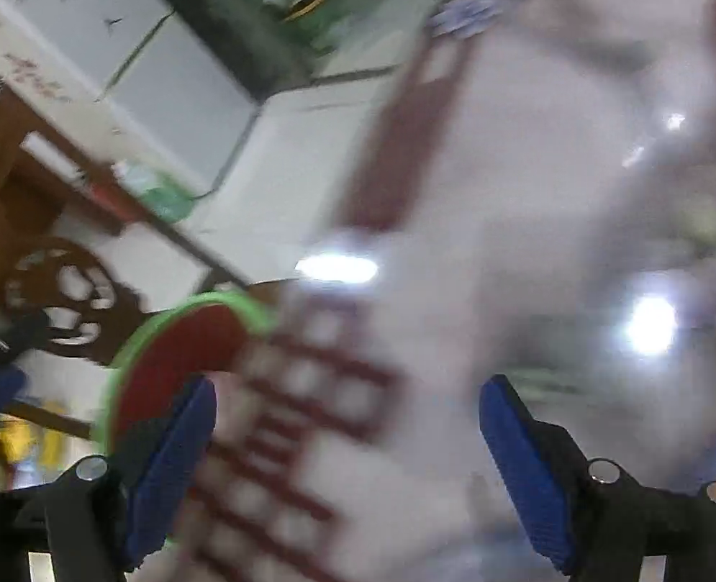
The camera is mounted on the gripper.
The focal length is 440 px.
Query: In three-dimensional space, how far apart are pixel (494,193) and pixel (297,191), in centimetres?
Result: 129.9 centimetres
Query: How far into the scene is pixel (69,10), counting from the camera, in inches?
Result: 38.6 inches
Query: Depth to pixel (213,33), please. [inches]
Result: 61.7 inches
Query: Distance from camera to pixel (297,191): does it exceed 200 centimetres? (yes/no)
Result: No
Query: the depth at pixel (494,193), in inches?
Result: 8.8 inches
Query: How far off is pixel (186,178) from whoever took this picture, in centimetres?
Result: 161.1 centimetres
